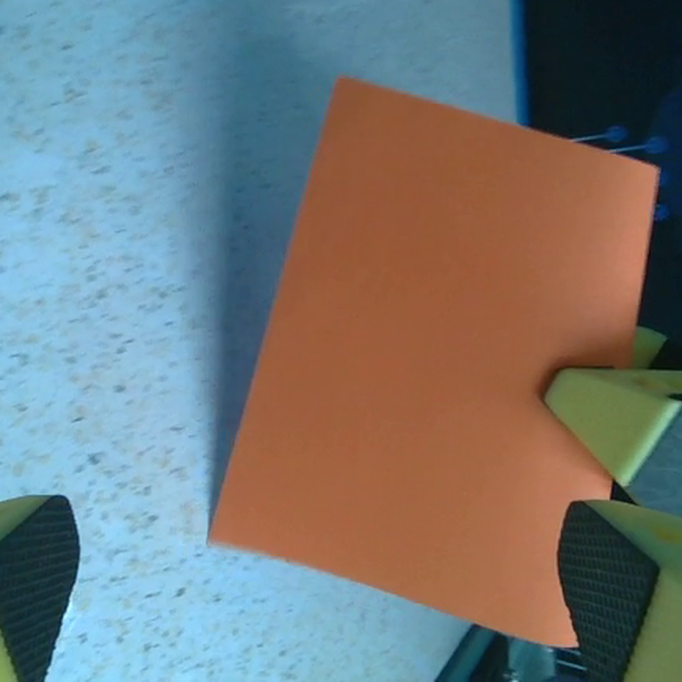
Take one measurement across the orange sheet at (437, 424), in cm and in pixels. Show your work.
True size ≈ 18.2 cm
Endpoints: (391, 590), (520, 127)
Size in the image = √((520 − 391)² + (590 − 127)²) = 481 px
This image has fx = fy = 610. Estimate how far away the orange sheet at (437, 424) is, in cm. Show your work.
Distance = focal length × true size ÷ size in the image = 610 × 18.2 ÷ 481 = 23.1 cm
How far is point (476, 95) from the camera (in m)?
0.56
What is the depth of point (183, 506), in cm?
25.0
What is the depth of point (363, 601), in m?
0.37
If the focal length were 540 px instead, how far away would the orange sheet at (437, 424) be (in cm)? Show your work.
Distance = focal length × true size ÷ size in the image = 540 × 18.2 ÷ 481 = 20.4 cm
